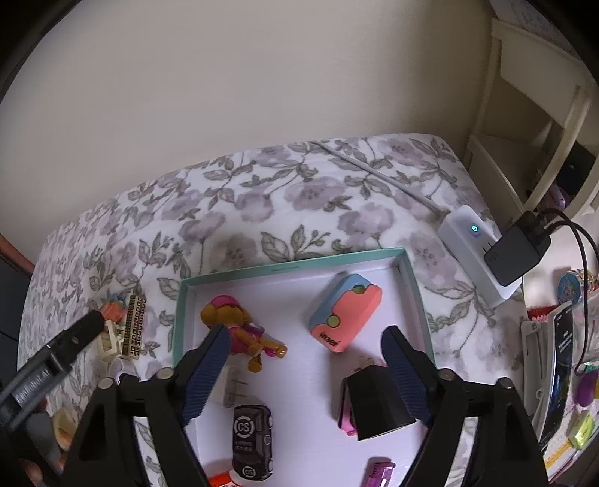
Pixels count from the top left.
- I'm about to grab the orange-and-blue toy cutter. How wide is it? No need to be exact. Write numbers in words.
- Four centimetres.
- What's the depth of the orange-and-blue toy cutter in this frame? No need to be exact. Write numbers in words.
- Nineteen centimetres.
